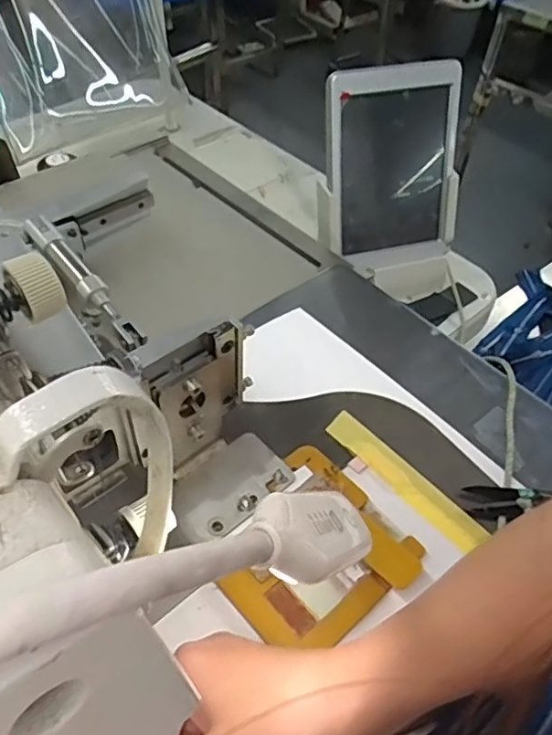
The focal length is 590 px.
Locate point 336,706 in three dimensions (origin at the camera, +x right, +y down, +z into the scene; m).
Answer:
(0.025, 0.140, 0.241)

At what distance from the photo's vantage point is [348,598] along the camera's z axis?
1.166 feet

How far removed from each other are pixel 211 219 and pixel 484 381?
31.8 centimetres

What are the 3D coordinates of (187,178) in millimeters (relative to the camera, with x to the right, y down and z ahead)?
(-99, -213, 668)

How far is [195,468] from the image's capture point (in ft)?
1.302

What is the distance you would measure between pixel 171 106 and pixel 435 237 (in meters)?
0.490

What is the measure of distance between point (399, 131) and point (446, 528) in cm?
42.5

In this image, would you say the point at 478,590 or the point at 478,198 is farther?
the point at 478,198

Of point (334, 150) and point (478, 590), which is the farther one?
point (334, 150)

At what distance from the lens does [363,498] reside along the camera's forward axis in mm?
400

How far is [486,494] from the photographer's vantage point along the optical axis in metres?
0.409

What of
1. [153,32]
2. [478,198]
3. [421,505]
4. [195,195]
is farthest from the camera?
[478,198]

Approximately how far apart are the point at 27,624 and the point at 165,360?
27.0cm

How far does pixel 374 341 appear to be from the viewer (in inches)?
19.72

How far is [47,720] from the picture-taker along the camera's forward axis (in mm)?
108

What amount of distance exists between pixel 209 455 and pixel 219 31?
4.823ft

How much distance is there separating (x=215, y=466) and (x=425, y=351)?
20.6 centimetres

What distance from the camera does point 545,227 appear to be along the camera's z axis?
2006 mm

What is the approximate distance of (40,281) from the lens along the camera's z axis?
174 mm

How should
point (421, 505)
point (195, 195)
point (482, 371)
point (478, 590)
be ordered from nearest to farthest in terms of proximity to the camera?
point (478, 590) → point (421, 505) → point (482, 371) → point (195, 195)

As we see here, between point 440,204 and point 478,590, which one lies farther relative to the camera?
point 440,204

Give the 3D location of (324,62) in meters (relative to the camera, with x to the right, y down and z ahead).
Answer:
(0.216, -1.349, 2.641)

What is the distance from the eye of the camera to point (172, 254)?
58.9 centimetres
